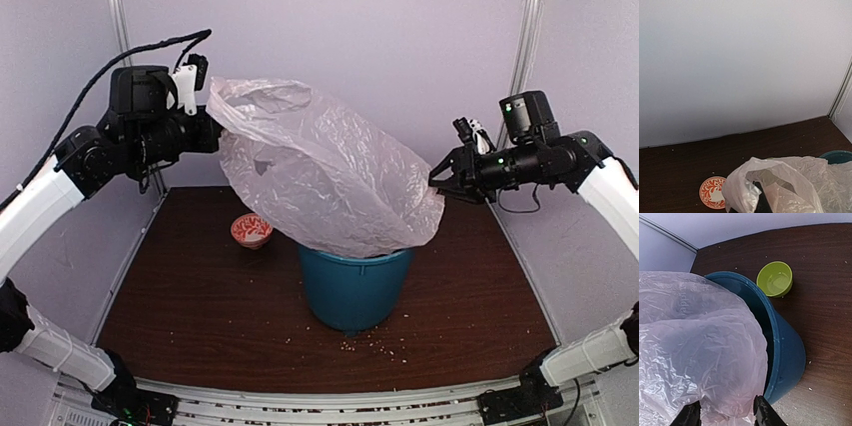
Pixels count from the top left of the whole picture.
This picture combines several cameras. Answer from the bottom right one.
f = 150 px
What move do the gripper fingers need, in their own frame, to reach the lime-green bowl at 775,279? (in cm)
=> Right: 15.7cm, up: 2.4cm, forward: 40.7cm.
